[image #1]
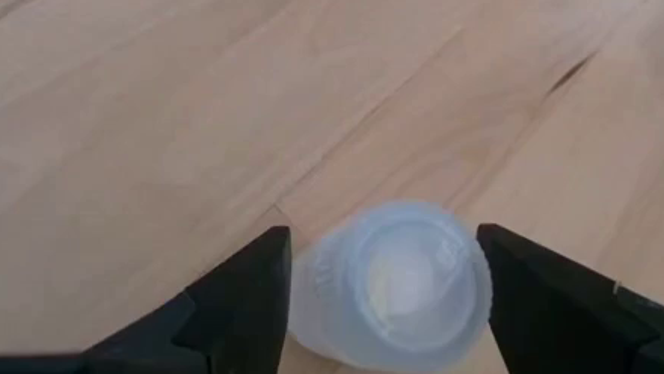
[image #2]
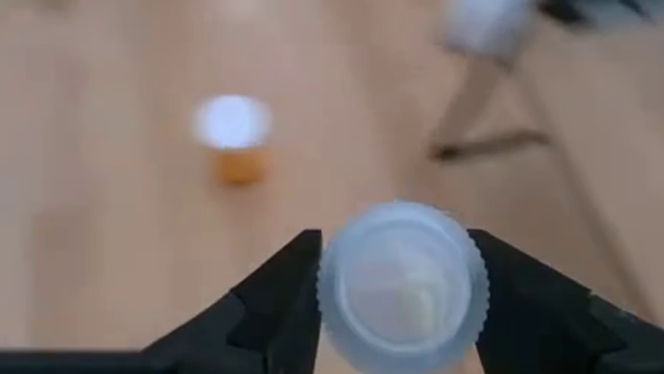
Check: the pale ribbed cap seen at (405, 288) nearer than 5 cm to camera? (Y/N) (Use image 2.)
N.
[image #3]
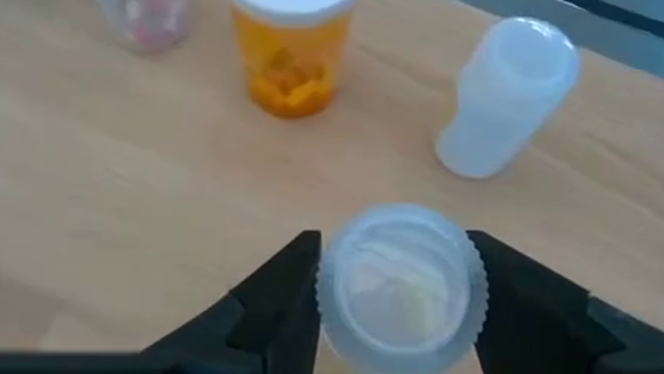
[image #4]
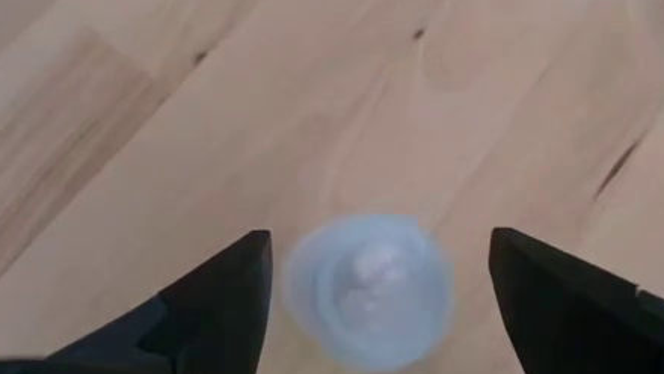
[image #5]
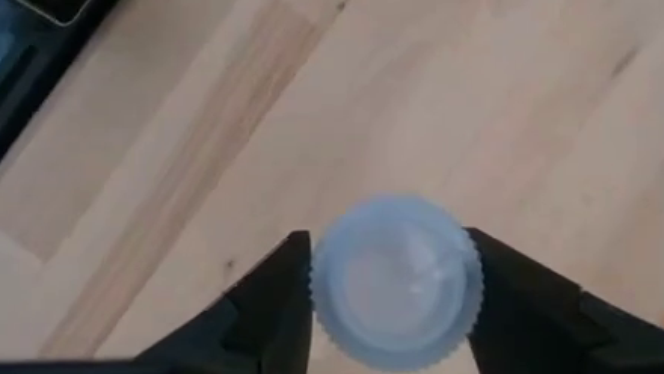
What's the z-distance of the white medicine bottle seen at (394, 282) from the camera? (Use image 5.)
Approximately 8.8 cm.
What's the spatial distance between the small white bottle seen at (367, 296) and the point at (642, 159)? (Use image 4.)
Around 11.6 cm.
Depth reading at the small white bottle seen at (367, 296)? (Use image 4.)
About 15.6 cm from the camera.
